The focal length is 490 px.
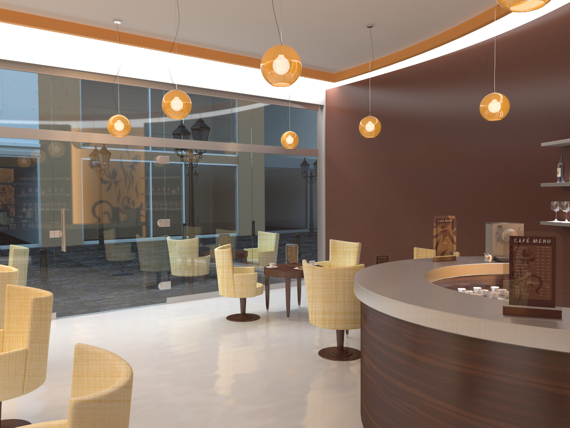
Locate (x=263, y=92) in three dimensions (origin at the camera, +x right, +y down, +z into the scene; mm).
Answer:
(-392, -2170, 8806)

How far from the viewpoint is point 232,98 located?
8528mm

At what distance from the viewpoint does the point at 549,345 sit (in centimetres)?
219

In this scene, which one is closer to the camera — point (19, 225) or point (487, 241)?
point (487, 241)

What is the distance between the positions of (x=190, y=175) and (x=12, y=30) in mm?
3137

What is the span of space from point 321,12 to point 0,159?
457cm

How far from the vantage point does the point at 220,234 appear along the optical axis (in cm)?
846

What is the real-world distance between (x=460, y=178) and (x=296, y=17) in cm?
321

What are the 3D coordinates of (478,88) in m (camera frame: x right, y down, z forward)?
(2.66, -1.72, 6.78)

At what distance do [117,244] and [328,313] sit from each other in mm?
3858

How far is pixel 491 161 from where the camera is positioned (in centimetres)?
660

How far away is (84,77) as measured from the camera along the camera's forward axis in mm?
7072

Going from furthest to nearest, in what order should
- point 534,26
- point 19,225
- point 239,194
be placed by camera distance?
point 239,194, point 19,225, point 534,26

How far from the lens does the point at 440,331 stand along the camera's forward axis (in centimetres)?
258

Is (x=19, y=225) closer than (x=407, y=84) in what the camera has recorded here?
Yes

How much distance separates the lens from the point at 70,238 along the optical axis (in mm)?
7018

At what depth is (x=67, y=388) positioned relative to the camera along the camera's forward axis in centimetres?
439

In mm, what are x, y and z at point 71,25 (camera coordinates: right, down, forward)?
(-2798, -2470, 6470)

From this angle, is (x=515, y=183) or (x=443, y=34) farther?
(x=443, y=34)

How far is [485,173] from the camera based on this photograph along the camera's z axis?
6.71 metres

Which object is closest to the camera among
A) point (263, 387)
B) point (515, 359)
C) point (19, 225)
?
point (515, 359)

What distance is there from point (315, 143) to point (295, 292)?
9.62 ft

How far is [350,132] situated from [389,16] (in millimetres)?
2996
